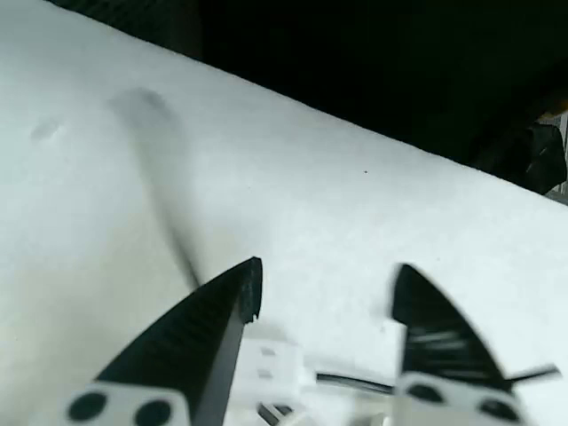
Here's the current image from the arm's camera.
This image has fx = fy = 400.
Pixel (22, 99) has a depth from the camera of 32.0 centimeters.
The 3D distance between pixel (22, 99) and pixel (275, 375) comes to 28.5 centimeters.
Measured in 3D, the distance from pixel (488, 342) to pixel (455, 344) is 18.1 centimeters.
The range from the camera to pixel (536, 401) is 22.7 centimeters.
